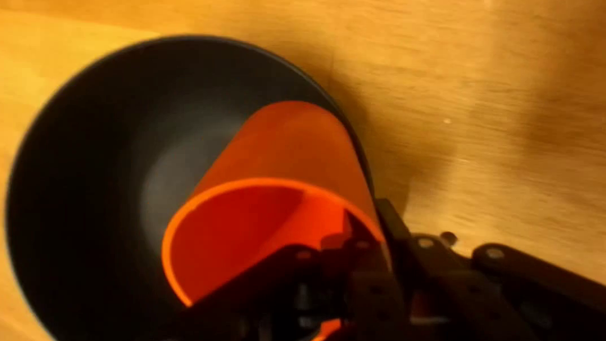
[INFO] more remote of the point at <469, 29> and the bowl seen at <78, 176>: The bowl seen at <78, 176>.
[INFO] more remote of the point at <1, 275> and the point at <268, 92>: The point at <1, 275>.
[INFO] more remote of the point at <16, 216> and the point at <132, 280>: The point at <132, 280>.
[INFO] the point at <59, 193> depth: 22.8 cm.
